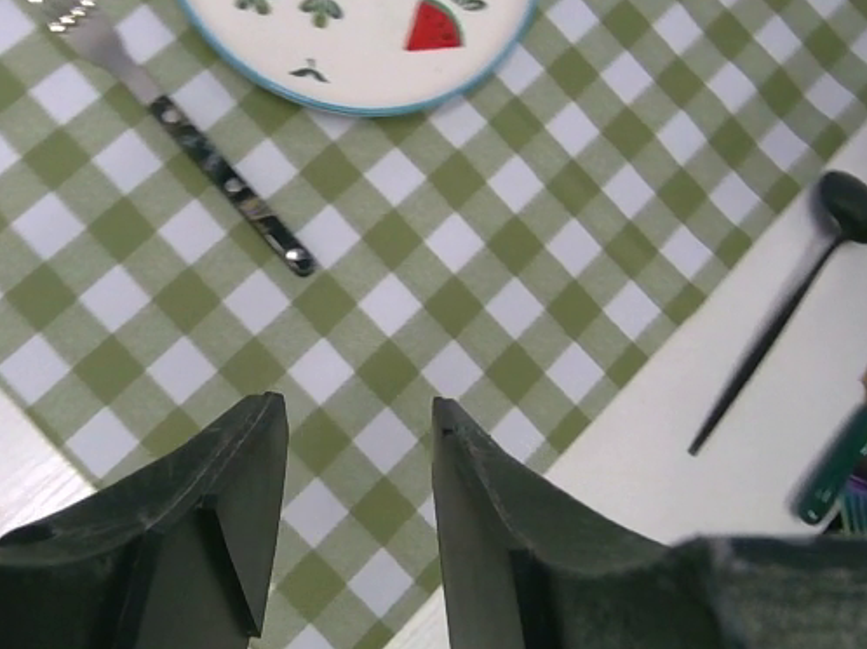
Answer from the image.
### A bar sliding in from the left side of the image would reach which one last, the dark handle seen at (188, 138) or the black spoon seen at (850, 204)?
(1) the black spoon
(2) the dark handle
1

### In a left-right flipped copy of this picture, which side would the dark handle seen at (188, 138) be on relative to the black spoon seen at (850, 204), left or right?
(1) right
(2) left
1

